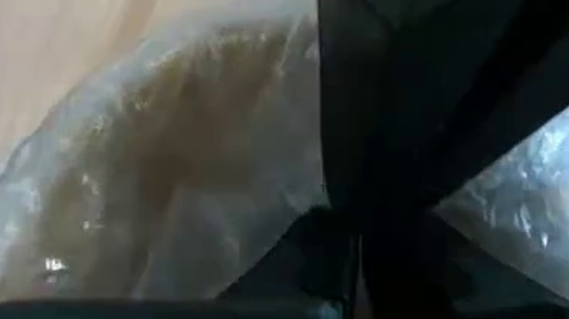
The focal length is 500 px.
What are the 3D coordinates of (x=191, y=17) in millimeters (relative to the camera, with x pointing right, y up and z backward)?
(-21, 33, -115)

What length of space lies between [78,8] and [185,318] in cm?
10.2

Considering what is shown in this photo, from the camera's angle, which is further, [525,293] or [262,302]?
[525,293]

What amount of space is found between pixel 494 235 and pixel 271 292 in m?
0.059

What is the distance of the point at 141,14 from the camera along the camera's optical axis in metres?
0.116

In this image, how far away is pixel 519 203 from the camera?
0.101m

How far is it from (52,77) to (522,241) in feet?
0.368

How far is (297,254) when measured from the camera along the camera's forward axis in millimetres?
70

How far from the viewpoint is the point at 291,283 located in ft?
0.205

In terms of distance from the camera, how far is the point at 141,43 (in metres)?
0.116

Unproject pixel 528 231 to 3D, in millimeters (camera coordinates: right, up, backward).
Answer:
(51, -15, -101)

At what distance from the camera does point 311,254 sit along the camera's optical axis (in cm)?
7.0

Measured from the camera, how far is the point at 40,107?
12.2cm

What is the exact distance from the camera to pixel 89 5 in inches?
4.58

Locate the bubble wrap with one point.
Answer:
[292,217]

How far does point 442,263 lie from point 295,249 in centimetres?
2.0
